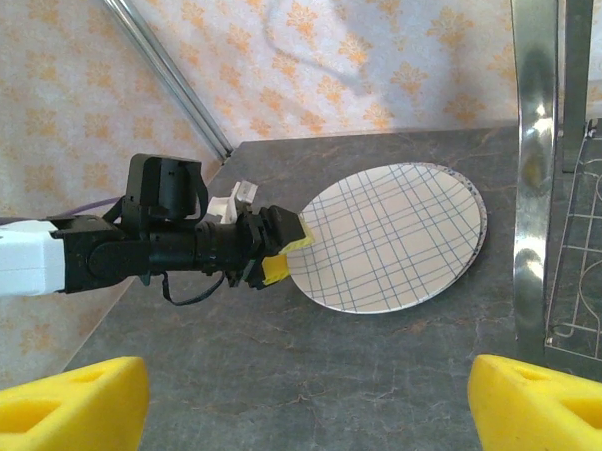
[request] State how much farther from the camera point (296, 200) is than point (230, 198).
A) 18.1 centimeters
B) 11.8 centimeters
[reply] A)
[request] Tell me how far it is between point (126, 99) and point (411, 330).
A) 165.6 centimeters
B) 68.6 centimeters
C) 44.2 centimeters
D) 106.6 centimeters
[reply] B)
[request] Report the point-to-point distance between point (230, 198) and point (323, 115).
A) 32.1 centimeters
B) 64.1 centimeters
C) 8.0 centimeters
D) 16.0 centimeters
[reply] A)
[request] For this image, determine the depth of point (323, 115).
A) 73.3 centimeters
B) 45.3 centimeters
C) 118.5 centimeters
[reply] A)
